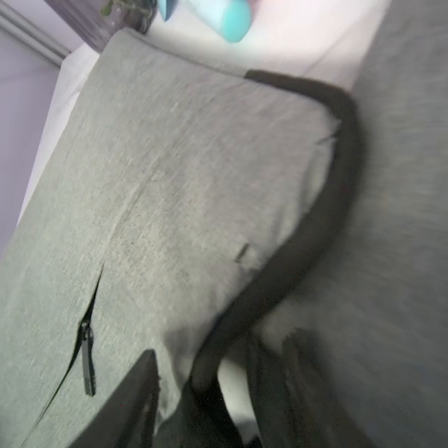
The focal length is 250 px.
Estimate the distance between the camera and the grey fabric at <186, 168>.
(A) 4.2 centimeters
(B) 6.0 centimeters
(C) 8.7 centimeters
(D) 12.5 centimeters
(D)
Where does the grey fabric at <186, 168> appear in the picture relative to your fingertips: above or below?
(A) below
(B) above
(B)
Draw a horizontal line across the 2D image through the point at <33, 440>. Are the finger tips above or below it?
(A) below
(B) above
(B)
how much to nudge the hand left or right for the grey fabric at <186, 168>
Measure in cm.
left: 1.7 centimeters
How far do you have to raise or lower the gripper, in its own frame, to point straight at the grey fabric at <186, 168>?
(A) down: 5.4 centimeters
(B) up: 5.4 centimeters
(B)
